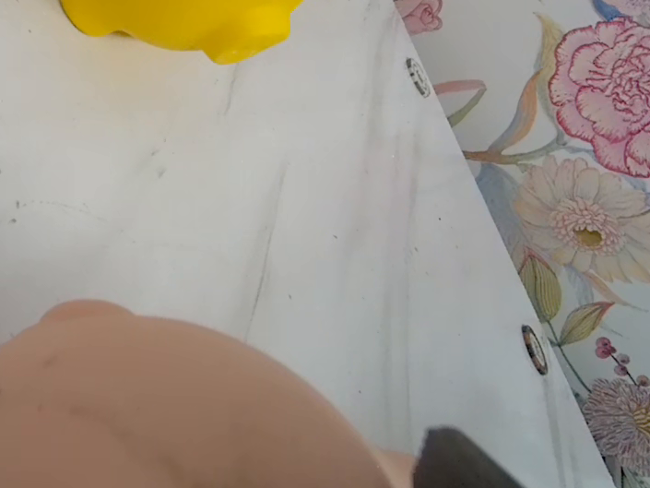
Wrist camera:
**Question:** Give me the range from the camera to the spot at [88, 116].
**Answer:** The depth is 20.4 cm.

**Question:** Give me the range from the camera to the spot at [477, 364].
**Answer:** The depth is 50.3 cm.

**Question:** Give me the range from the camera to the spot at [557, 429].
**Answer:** The depth is 62.6 cm.

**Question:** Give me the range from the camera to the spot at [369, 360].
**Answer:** The depth is 34.9 cm.

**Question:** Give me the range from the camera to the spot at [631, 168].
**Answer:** The depth is 73.9 cm.

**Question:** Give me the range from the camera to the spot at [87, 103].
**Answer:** The depth is 20.6 cm.

